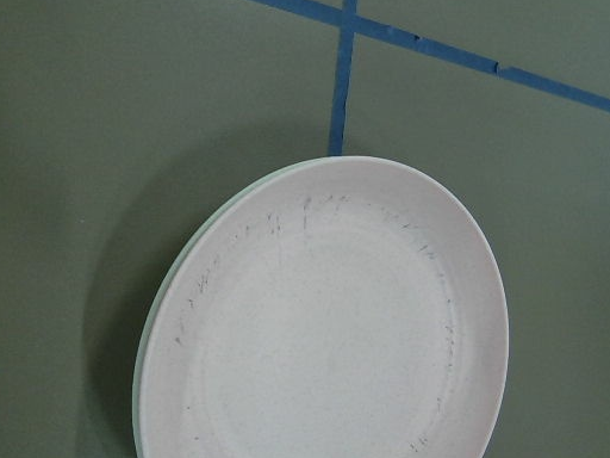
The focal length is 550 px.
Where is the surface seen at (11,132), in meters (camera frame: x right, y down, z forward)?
(-0.127, -0.041, 0.233)

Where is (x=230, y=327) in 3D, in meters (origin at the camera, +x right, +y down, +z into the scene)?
(-0.038, 0.050, 0.282)

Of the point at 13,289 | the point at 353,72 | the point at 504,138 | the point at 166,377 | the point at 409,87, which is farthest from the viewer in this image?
the point at 504,138

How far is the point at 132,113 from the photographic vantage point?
259 millimetres

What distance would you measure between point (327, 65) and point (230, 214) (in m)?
0.114

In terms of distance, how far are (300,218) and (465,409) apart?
17.0cm

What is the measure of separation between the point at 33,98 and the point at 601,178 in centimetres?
41.3

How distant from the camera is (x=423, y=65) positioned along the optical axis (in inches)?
13.72

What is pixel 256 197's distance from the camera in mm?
262

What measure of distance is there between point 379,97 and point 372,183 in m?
0.064

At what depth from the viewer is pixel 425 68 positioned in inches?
13.77

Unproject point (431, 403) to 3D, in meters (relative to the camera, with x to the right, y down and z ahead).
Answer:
(0.080, 0.110, 0.356)

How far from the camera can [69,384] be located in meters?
0.252

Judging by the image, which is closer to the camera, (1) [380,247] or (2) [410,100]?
(1) [380,247]

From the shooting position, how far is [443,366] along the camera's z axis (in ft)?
1.171

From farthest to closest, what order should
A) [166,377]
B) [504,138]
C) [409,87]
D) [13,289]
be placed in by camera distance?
[504,138], [409,87], [166,377], [13,289]

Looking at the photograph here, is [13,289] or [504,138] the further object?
[504,138]

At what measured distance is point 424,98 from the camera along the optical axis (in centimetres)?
35.1

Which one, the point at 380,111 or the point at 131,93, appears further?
the point at 380,111

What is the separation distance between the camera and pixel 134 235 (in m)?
0.263

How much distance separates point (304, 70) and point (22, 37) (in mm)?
142

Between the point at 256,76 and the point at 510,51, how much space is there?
19.7 centimetres

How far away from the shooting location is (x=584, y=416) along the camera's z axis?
461mm
